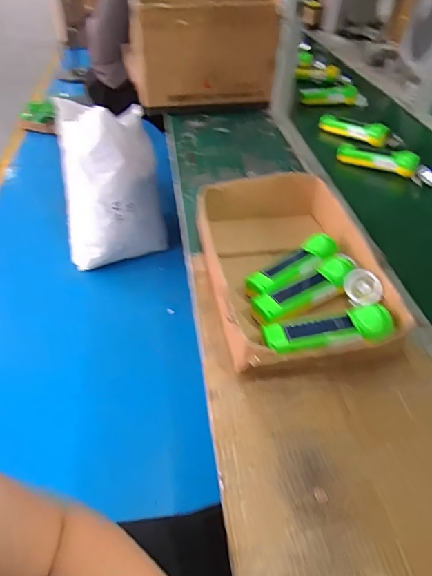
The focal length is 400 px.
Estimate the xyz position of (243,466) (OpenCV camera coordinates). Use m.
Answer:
(0.029, 0.190, 0.430)

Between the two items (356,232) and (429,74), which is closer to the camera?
(356,232)

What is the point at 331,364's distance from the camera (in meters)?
0.53

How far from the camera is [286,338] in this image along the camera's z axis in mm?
506

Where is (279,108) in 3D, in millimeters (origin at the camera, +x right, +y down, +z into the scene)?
(182, -513, 1154)

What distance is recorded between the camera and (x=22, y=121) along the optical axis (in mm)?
2387

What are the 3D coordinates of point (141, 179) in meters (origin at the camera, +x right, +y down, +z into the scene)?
(-0.302, -0.443, 1.649)

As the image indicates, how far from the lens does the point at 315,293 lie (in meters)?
0.56

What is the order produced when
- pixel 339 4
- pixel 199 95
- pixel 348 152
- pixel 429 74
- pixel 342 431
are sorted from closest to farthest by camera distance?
pixel 342 431
pixel 348 152
pixel 199 95
pixel 429 74
pixel 339 4

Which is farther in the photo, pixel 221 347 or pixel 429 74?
pixel 429 74

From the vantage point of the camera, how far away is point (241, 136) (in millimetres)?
1000

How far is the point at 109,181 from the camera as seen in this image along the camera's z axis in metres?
1.55

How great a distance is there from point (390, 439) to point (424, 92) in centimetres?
120.5

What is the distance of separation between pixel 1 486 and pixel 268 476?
0.25 metres

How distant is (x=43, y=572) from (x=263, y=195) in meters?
0.61

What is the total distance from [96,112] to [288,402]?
1345 mm

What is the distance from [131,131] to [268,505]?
4.868ft

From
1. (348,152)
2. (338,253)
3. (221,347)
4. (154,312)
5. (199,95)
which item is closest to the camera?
(221,347)

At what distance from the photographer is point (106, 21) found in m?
1.59

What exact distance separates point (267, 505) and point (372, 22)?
7.343 ft

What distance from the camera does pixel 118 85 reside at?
1.50 metres

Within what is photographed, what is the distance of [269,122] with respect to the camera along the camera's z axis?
3.508 feet

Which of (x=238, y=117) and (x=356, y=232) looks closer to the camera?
(x=356, y=232)
